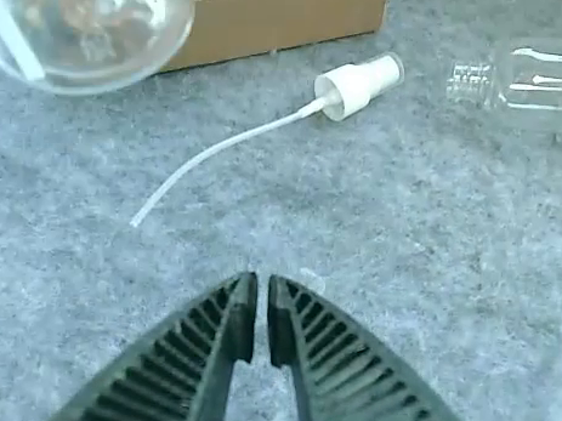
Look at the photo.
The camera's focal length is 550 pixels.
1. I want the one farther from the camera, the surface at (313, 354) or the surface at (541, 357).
The surface at (541, 357)
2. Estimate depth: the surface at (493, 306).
0.200 m
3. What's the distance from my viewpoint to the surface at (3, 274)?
0.215 m
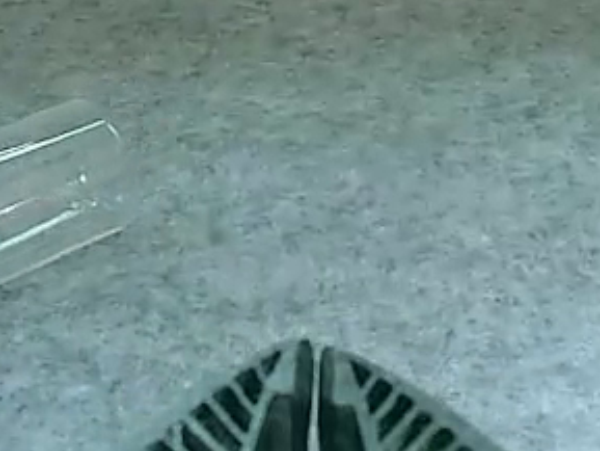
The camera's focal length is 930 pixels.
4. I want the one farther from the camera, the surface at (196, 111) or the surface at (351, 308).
The surface at (196, 111)
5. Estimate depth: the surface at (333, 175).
0.303 m
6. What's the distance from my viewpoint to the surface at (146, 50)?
0.363 m
